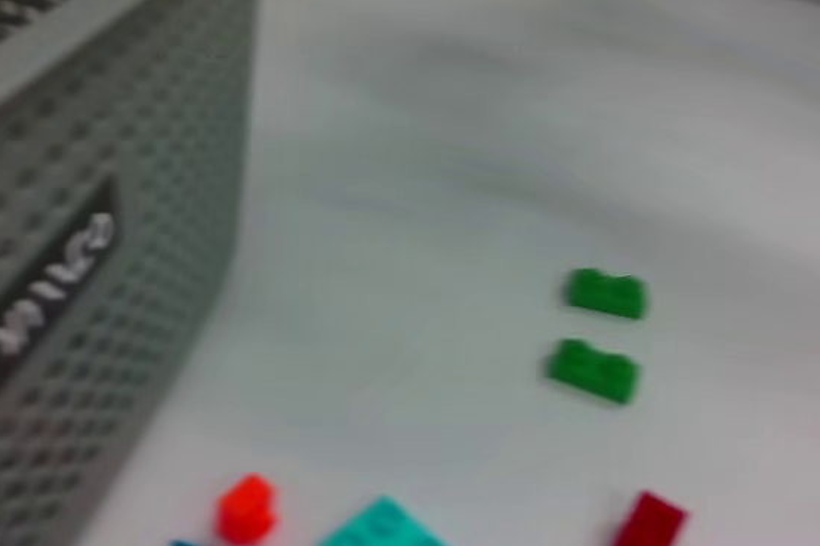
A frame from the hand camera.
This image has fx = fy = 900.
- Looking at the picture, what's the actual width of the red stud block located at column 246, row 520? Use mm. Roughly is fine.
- 16 millimetres
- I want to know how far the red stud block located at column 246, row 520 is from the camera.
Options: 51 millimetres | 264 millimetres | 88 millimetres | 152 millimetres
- 264 millimetres
